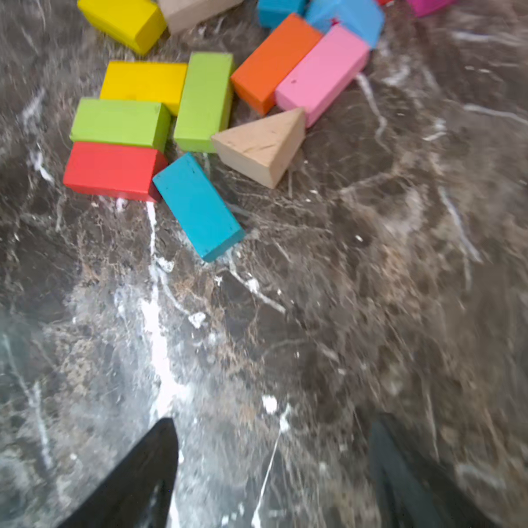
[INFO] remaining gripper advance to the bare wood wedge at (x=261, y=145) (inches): 4.5
